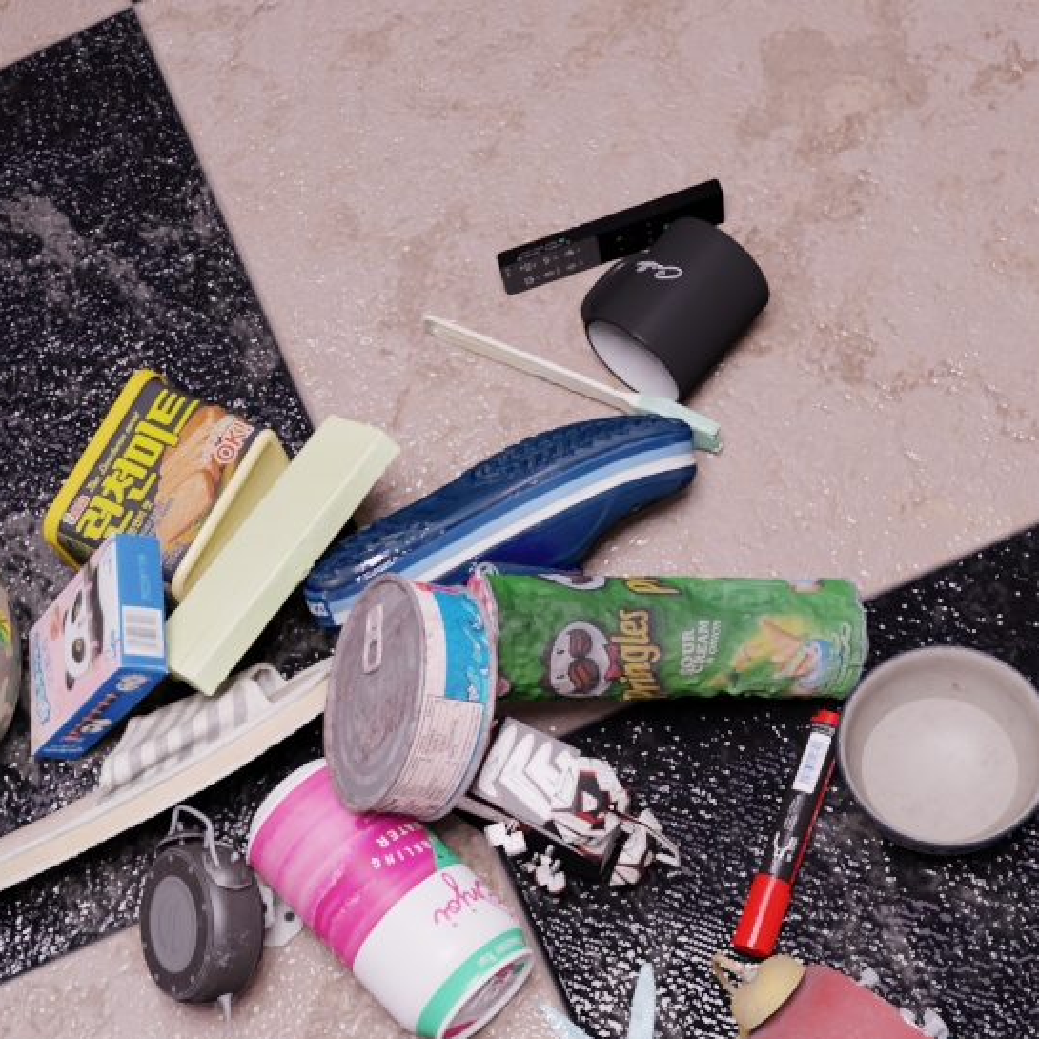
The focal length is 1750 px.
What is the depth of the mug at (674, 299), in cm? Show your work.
Edges: (731, 237), (612, 373)
Actual size: about 11.3 cm
Size in the image = sqrt((731 - 612)^2 + (373 - 237)^2) = 181 px
Distance = focal length * actual size / size in the image = 1750 * 11.3 / 181 = 109.3 cm
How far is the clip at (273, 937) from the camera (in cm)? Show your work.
Edges: (271, 889), (229, 1018)
Actual size: about 8.1 cm
Size in the image = sqrt((271 - 229)^2 + (1018 - 889)^2) = 136 px
Distance = focal length * actual size / size in the image = 1750 * 8.1 / 136 = 104.2 cm
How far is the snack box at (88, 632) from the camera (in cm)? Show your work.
Edges: (97, 548), (97, 744)
Actual size: about 11.8 cm
Size in the image = 744 - 548 = 196 px
Distance = focal length * actual size / size in the image = 1750 * 11.8 / 196 = 105.4 cm
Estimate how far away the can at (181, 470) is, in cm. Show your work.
Edges: (182, 392), (74, 567)
Actual size: about 13.1 cm
Size in the image = sqrt((182 - 74)^2 + (567 - 392)^2) = 206 px
Distance = focal length * actual size / size in the image = 1750 * 13.1 / 206 = 111.3 cm
